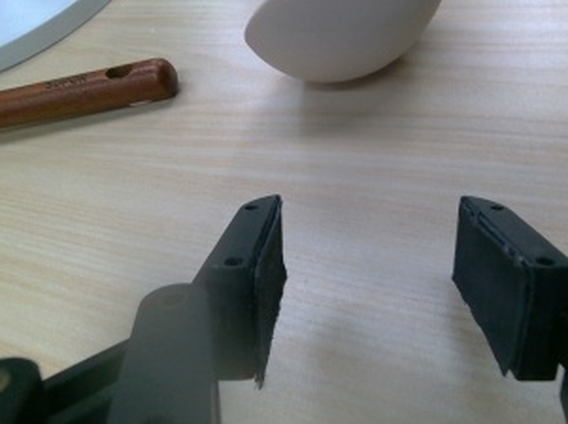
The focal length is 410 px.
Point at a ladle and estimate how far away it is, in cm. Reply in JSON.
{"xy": [350, 23], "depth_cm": 13.7}
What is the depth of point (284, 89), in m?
0.186
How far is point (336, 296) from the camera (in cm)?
13.0
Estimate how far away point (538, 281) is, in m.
0.068
